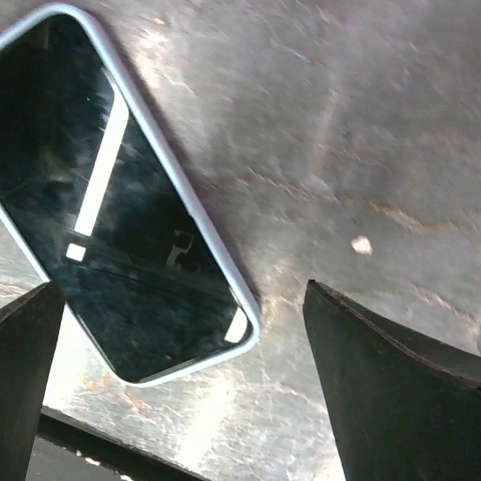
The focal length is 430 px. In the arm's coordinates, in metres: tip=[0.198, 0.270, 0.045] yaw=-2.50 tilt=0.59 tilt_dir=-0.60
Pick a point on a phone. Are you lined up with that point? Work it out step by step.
Phone: pixel (55, 134)
Where the gripper would land: (195, 264)
Gap right in the image ~ -0.054 m
Gap up in the image ~ 0.051 m
Image right, in the arm's axes = (cos(yaw), sin(yaw)) = (cos(-2.50), sin(-2.50)) = (-0.801, -0.598)
Image up, in the arm's axes = (-sin(yaw), cos(yaw)) = (0.598, -0.801)
Move = gap right * image right + gap up * image up = -0.054 * (-0.801, -0.598) + 0.051 * (0.598, -0.801) = (0.074, -0.009) m
New position = tip + move = (0.198, 0.270) + (0.074, -0.009) = (0.272, 0.261) m
Distance to move = sqrt(0.074**2 + (-0.009)**2) = 0.075 m
Lined up (within 0.02 m)? 0.075 >= 0.02, so no
